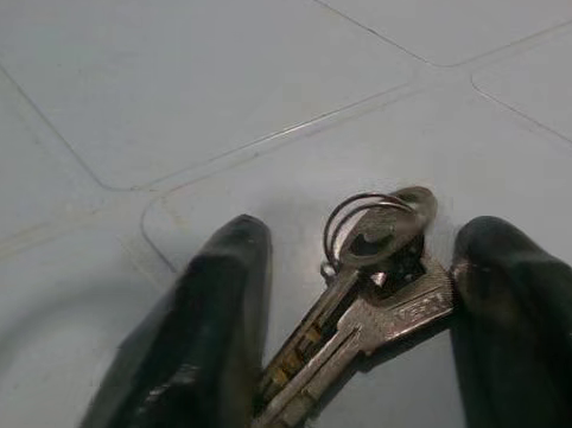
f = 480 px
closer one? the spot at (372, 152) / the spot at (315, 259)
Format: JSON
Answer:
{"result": "spot at (315, 259)"}
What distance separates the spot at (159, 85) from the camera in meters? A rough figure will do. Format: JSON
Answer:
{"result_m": 0.15}
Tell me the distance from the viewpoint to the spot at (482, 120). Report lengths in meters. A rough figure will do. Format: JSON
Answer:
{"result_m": 0.14}
